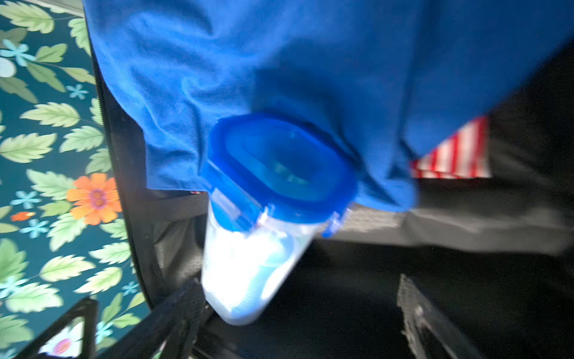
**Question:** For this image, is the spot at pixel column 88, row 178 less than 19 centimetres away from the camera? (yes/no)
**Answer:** No.

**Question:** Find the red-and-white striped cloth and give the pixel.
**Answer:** column 450, row 156

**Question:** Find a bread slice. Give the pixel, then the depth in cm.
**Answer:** I can't answer that: there isn't a bread slice in the photo.

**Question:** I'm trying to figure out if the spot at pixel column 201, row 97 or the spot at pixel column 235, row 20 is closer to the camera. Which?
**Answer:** The spot at pixel column 235, row 20.

